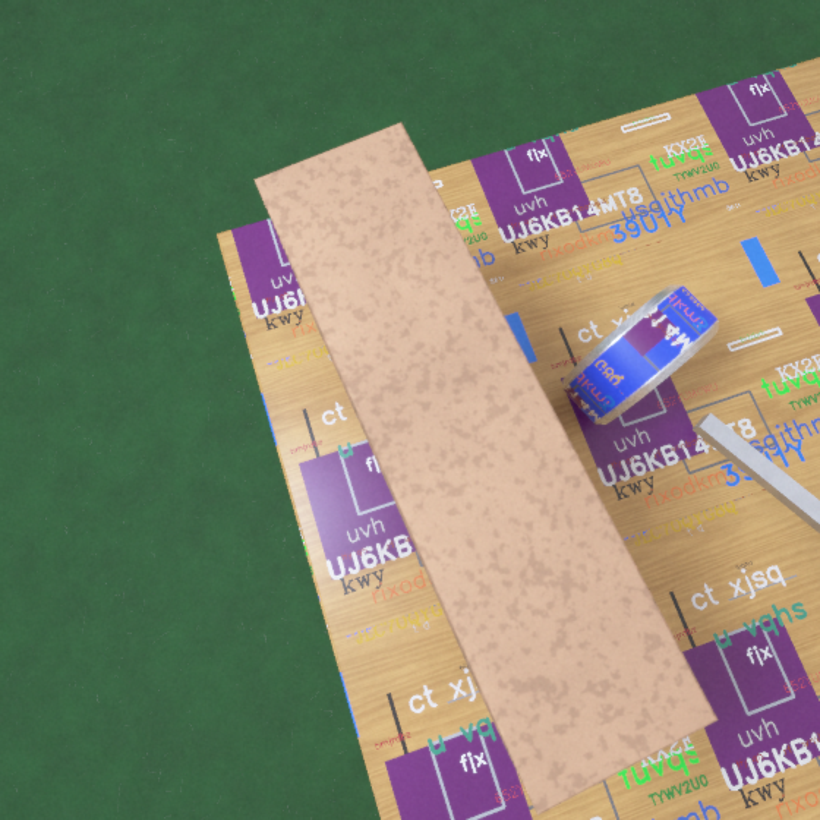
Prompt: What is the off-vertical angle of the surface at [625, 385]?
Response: Approx. 43°.

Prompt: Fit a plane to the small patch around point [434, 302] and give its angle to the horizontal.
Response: Approx. 0°.

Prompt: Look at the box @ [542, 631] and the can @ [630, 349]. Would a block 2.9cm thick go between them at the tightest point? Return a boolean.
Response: True

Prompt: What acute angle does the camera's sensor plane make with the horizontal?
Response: Approx. 14°.

